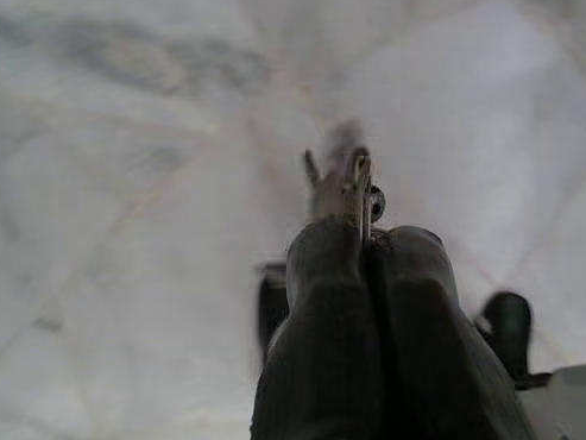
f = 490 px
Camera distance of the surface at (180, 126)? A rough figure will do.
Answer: It's about 0.62 meters away.
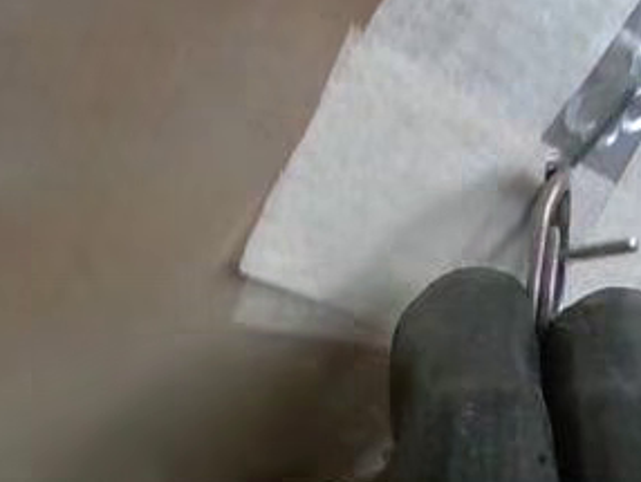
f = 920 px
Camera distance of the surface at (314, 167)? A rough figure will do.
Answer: It's about 0.09 meters away.
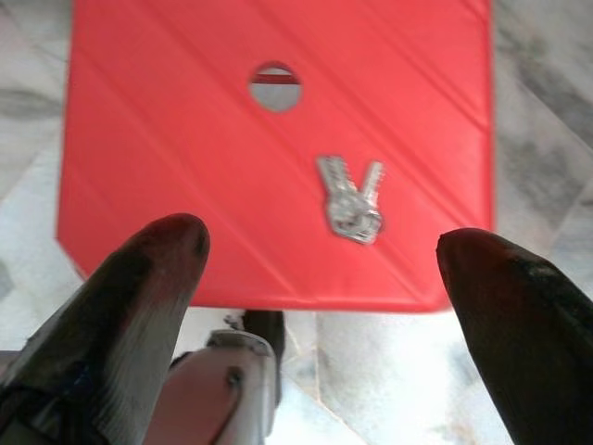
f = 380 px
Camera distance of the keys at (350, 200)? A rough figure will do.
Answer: It's about 0.22 meters away.
